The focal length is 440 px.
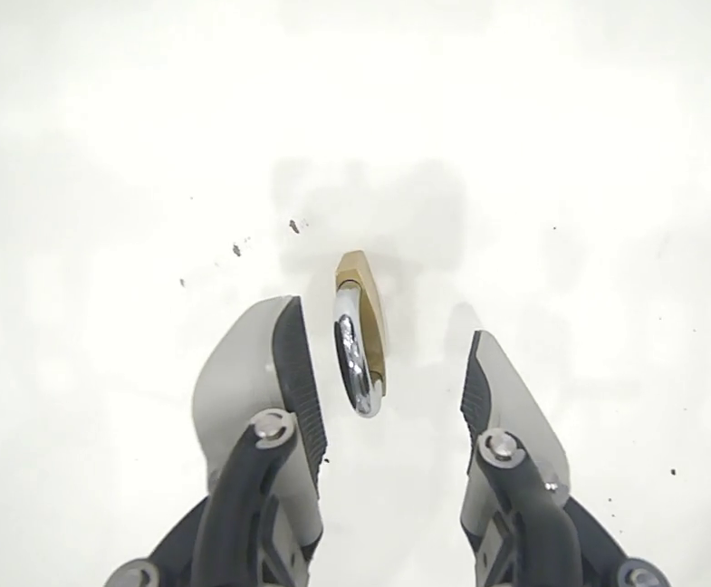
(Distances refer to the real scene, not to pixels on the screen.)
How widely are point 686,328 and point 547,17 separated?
5.13 inches

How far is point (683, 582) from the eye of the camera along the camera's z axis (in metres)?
0.201

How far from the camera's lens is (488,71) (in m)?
0.149

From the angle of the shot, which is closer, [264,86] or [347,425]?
[264,86]

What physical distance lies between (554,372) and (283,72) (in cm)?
15.4

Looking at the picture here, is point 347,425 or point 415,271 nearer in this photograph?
point 415,271

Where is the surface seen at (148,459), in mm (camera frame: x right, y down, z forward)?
(-98, 78, 204)

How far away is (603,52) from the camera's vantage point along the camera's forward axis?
5.68 inches

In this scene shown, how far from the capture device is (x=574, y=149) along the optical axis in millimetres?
153

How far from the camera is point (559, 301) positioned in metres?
0.167

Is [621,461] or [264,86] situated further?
[621,461]

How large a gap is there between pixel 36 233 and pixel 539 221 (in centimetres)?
19.2

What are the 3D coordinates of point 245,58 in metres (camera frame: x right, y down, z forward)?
(-0.036, -0.078, 0.155)

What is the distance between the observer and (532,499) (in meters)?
0.069

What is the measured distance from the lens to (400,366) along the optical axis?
180 mm

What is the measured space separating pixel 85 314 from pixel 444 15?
0.175 m

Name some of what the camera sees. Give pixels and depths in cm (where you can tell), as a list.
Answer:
- brass padlock (369,299)
- chrome shackle (351,346): 11.8 cm

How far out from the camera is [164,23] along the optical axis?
154 mm
